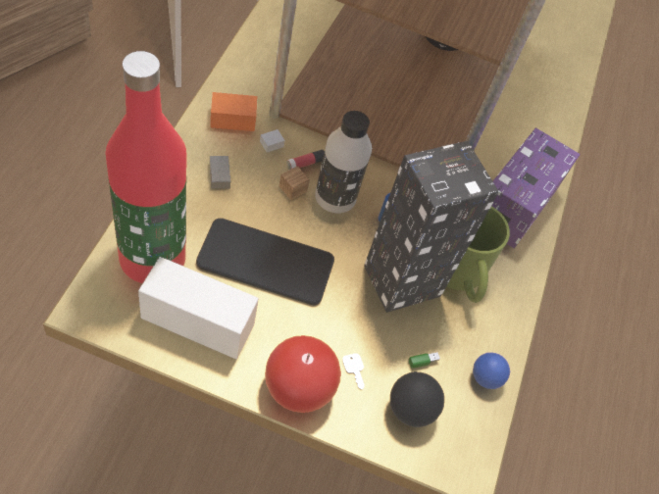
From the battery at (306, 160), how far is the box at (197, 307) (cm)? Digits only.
27.8
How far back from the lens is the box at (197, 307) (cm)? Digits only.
80.6
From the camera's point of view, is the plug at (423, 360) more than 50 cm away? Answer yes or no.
yes
